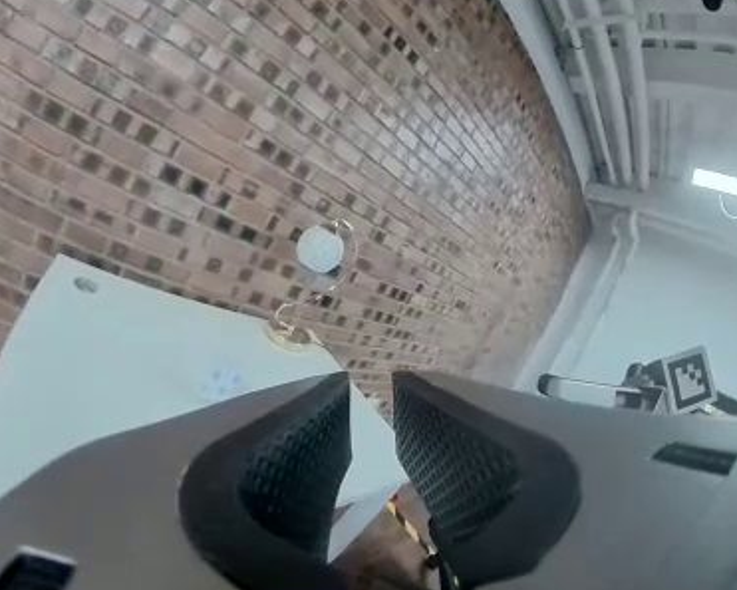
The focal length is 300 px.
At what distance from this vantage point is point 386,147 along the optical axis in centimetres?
95.0

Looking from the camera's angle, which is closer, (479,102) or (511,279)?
(479,102)

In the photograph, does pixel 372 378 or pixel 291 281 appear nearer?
pixel 291 281

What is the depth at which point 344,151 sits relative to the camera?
87.2 centimetres

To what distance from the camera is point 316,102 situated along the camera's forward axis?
0.742 meters

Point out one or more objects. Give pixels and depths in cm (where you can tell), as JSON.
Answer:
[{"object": "card stand", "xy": [229, 380], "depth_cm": 63.1}, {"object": "table", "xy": [80, 372]}]

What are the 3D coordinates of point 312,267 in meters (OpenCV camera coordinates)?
(-0.159, -0.077, 0.845)

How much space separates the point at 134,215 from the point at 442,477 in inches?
33.78

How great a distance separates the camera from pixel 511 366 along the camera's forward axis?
2885mm

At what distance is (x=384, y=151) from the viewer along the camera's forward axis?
0.955 metres

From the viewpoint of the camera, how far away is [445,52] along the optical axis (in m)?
0.886

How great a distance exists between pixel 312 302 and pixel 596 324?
115.93 inches

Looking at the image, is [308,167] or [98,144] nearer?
[98,144]

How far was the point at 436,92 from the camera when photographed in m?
0.949

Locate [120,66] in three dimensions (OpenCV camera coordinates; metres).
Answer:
(-0.589, -0.487, 0.437)

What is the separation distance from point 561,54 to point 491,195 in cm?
142.4

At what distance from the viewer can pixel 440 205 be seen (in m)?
1.240

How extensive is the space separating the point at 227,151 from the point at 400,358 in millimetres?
1273
